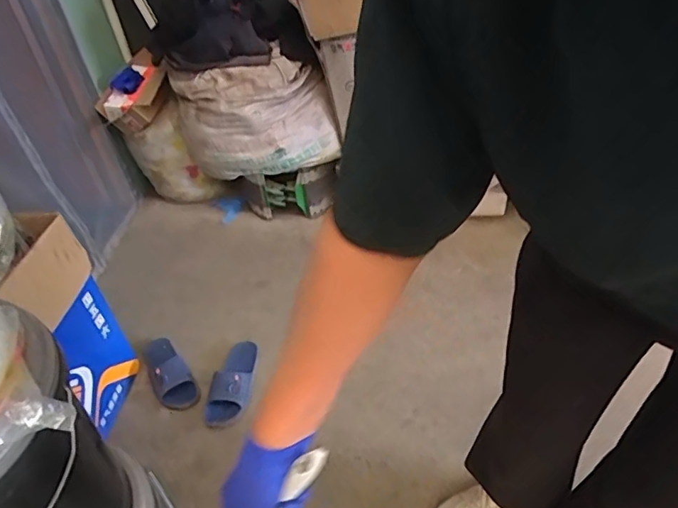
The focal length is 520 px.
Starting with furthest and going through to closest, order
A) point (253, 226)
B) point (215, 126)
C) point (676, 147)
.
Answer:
point (253, 226) → point (215, 126) → point (676, 147)

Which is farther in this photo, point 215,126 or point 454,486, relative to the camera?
point 215,126

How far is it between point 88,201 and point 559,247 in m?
1.67

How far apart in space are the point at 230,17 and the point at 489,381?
4.021ft

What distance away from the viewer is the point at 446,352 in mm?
1403

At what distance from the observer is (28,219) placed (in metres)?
1.09

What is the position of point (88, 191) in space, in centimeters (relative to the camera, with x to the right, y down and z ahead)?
(-80.5, -19.9, 169.1)

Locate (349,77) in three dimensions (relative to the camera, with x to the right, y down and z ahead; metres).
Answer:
(0.031, -0.524, 1.555)

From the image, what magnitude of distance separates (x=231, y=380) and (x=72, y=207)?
2.534 feet

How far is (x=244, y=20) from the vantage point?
1.50 meters

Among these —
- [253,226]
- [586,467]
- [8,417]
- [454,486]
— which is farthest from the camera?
[253,226]

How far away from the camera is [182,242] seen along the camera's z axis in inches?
72.91

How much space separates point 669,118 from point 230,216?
179.0 centimetres

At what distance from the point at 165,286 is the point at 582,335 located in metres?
1.37

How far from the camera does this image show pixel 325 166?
5.706 feet

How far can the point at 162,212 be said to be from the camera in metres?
1.97

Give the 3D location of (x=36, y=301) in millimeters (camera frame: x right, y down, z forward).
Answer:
(-578, 90, 1006)

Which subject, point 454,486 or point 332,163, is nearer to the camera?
point 454,486

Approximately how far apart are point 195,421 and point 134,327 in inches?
15.32

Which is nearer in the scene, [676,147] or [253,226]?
[676,147]

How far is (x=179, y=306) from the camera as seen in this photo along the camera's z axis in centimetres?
163.0

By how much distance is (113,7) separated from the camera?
1752 mm

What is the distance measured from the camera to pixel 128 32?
1.87 metres
